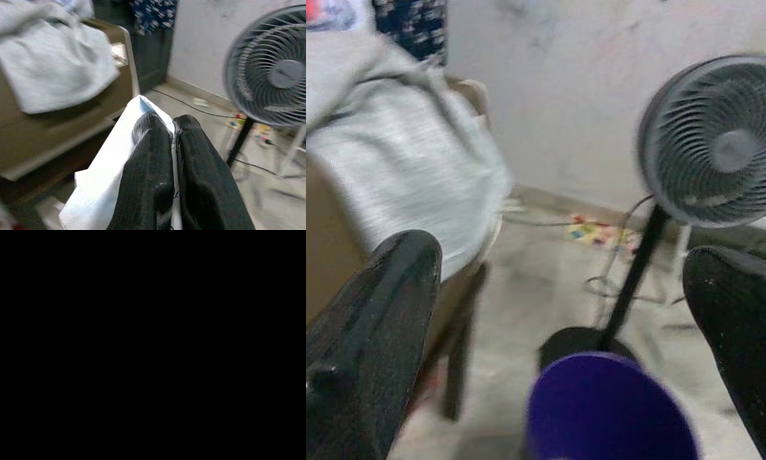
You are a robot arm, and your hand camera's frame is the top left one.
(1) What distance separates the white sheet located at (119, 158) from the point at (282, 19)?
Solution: 46.3 centimeters.
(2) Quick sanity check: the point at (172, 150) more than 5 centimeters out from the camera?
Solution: Yes.
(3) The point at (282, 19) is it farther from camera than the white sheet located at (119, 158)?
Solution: Yes.
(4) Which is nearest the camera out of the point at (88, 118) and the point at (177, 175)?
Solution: The point at (177, 175).
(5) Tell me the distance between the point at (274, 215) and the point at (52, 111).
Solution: 97.2 centimeters.
